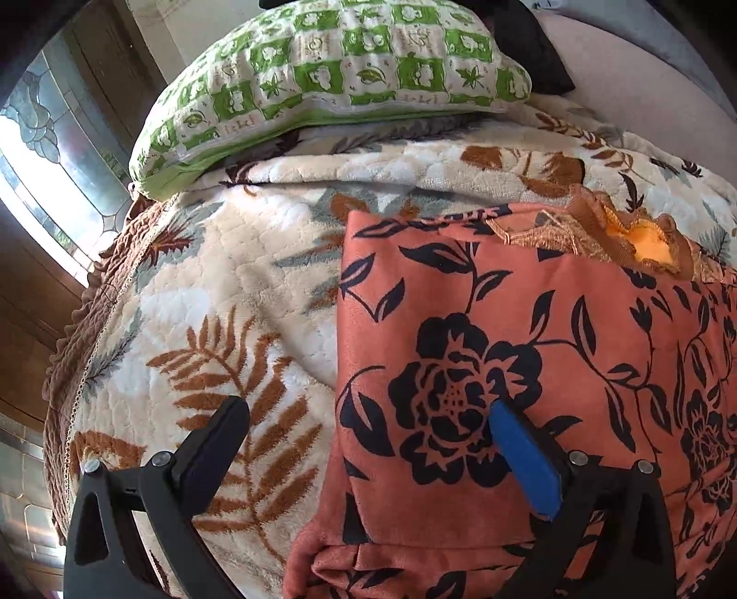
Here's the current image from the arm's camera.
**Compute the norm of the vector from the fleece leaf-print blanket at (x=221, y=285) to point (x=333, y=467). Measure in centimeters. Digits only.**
16.3

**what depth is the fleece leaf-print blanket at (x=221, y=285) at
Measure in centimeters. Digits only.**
19.8

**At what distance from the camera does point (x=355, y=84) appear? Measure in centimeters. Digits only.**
19.9

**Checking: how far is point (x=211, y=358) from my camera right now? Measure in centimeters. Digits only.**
16.8

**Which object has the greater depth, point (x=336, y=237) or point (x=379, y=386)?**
point (x=336, y=237)

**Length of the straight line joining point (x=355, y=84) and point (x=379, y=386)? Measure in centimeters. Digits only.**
26.3

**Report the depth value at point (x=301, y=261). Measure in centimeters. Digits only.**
19.5

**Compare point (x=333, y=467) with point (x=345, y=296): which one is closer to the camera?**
point (x=333, y=467)

